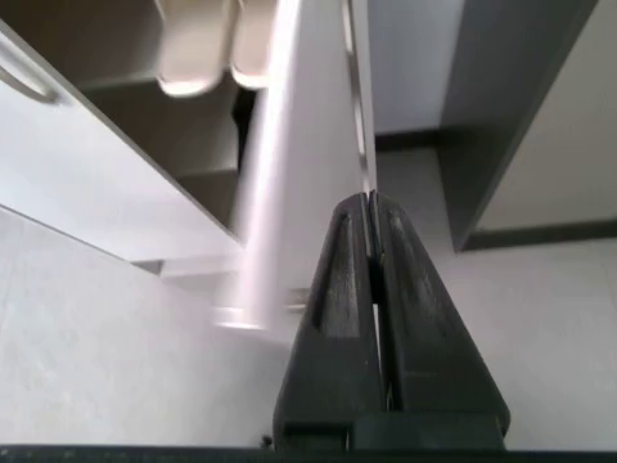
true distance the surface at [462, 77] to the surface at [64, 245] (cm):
100
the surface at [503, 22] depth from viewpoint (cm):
55
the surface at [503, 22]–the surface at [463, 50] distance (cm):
22
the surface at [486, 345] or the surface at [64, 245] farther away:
surface at [64, 245]
